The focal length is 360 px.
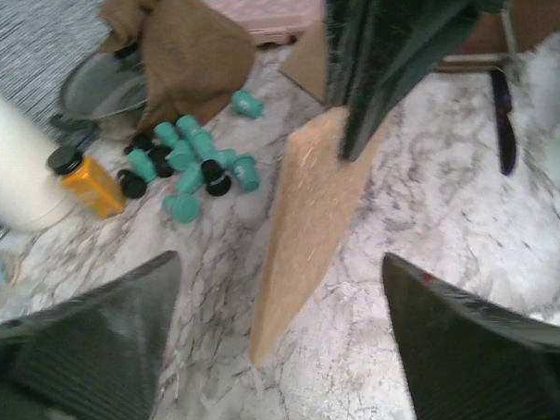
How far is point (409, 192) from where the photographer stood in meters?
0.412

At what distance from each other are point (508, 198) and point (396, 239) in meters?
0.125

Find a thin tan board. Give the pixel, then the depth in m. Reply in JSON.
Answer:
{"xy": [307, 215], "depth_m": 0.162}

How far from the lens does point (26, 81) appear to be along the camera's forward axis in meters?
0.605

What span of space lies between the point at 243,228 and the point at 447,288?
0.355m

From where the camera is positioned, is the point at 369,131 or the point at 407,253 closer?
the point at 369,131

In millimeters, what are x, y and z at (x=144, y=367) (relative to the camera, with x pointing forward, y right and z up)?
(112, -42, -49)

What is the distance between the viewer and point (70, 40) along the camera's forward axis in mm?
649

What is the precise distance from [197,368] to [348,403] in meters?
0.149

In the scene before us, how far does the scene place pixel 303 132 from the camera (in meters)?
0.127

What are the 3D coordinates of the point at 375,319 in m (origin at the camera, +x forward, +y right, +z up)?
(0.338, 0.090, -0.103)

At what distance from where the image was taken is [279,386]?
326 mm

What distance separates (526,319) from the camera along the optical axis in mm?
79

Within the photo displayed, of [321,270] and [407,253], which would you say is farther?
[407,253]

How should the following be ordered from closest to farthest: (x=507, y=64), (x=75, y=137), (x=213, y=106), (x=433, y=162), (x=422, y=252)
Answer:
(x=422, y=252)
(x=433, y=162)
(x=507, y=64)
(x=213, y=106)
(x=75, y=137)

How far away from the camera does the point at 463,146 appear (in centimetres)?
43.1

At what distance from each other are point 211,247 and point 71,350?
14.43 inches

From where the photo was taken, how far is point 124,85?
617 mm
